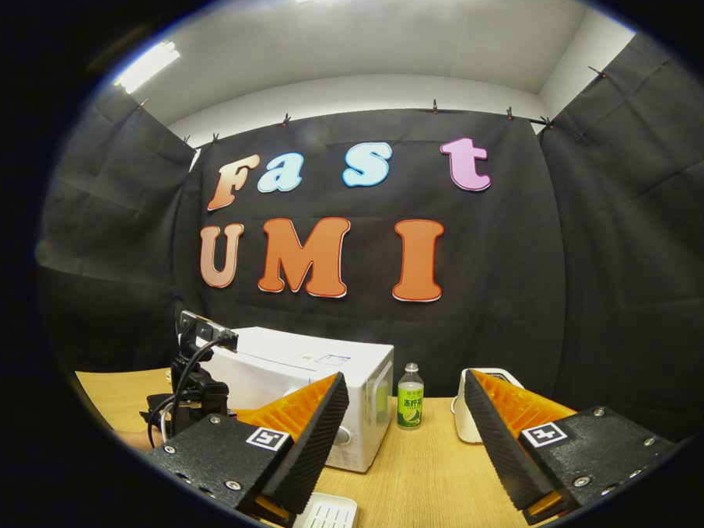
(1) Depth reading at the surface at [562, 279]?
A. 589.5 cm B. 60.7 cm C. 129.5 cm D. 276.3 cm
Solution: B.
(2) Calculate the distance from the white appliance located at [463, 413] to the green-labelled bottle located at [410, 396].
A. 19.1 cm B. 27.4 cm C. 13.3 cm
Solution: C.
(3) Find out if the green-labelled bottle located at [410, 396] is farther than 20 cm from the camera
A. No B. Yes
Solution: B.
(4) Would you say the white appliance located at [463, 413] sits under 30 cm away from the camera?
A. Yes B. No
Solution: B.
